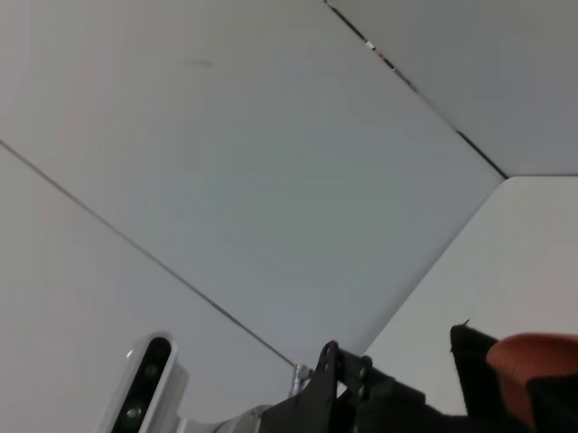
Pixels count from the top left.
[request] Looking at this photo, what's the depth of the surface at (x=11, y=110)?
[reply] approximately 656 millimeters
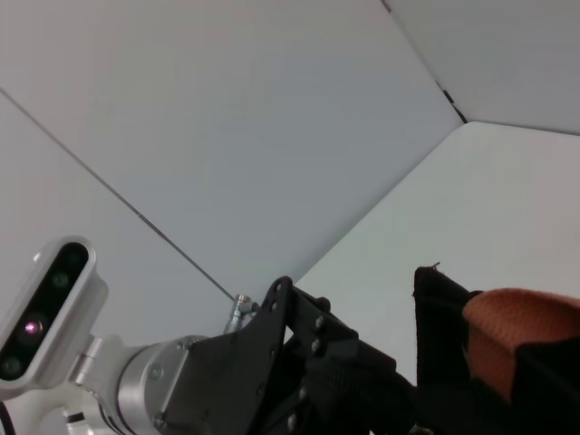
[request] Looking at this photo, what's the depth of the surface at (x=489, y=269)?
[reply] approximately 519 millimeters
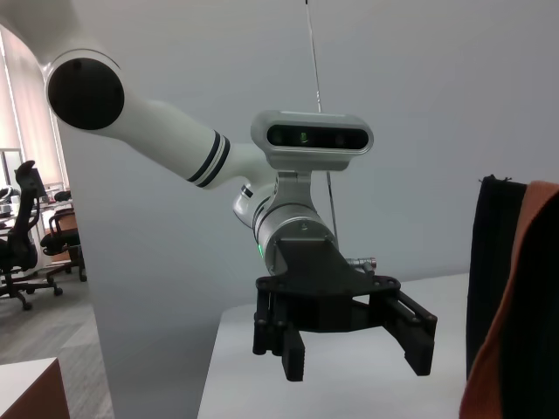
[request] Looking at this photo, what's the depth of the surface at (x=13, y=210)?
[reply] approximately 3946 millimeters
